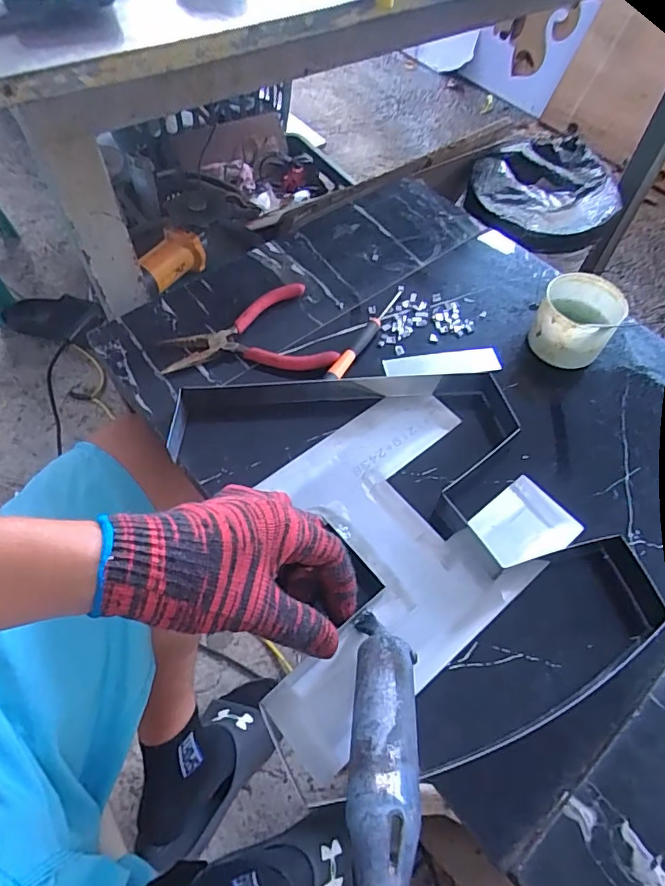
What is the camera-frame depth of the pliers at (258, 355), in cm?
47.1
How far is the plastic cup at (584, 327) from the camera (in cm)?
46.2
